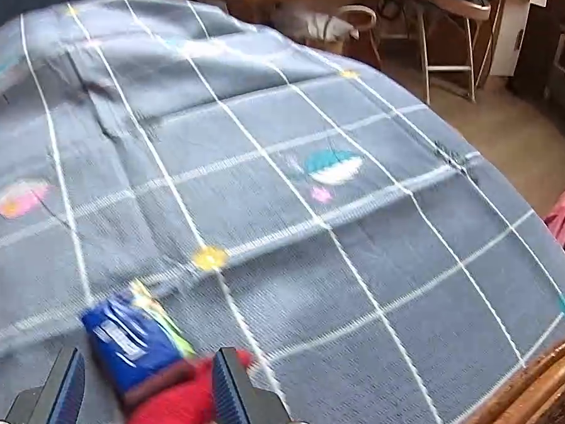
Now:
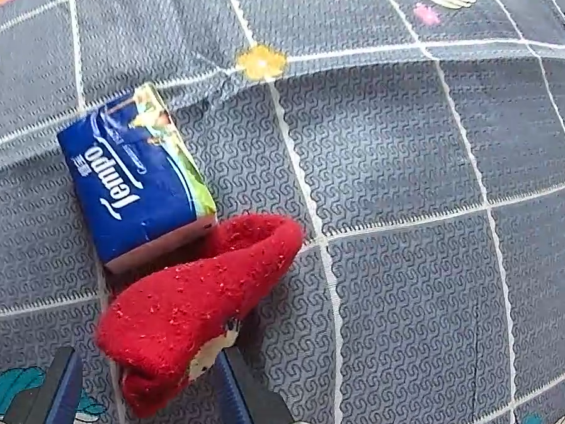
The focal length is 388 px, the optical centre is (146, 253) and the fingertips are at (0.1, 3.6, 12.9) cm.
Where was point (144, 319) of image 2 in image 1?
[160, 418]
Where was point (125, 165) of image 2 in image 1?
[131, 331]
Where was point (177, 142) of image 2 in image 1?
[164, 316]
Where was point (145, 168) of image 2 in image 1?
[145, 332]
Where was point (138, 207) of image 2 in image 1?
[144, 357]
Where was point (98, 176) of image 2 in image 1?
[113, 339]
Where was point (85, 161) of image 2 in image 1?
[102, 330]
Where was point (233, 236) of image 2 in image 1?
[206, 368]
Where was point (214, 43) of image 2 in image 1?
[176, 248]
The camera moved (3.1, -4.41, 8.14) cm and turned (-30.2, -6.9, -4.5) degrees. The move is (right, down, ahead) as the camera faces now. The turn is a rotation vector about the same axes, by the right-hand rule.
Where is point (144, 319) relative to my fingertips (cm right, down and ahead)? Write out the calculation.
Same point in image 1: (160, 418)
Lens distortion: too large to triangulate
Estimated depth ≈ 13.2 cm
Right of the camera = (x − centre x) × depth ÷ focal length = (144 − 146) × 13.2 ÷ 388 = -0.1 cm
Down from the camera = (y − centre y) × depth ÷ focal length = (319 − 253) × 13.2 ÷ 388 = 2.2 cm
From the fingertips = (right, down, depth) − fingertips = (-0.1, 2.2, 13.2) − (0.1, 3.6, 12.9) = (-0.2, -1.4, 0.3) cm
Is that point where the fingertips would close? maybe
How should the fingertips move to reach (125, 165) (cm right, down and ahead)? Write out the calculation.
Same point in image 1: (131, 331)
Lens distortion: small
Without the rotation = (131, 331) rotated by (30.2, 6.9, 4.5) degrees = (181, 121)
Shift in x = 181 − 125 = 56 px
Pixels from centre = 181 − 146 = 35 px
Depth = (focal length × move right − pixels from centre × move ahead) ÷ shift = (388 × 3.1 − 35 × 8.14) ÷ 56 = (1202.8 − 284.9) ÷ 56 = 917.9 ÷ 56 = 16.4 cm
Right of the camera = (x − centre x) × depth ÷ focal length = (125 − 146) × 16.4 ÷ 388 = -0.9 cm
Down from the camera = (y − centre y) × depth ÷ focal length = (165 − 253) × 16.4 ÷ 388 = -3.7 cm
From the fingertips = (right, down, depth) − fingertips = (-0.9, -3.7, 16.4) − (0.1, 3.6, 12.9) = (-1.0, -7.3, 3.5) cm
Is that point where the fingertips would close? no
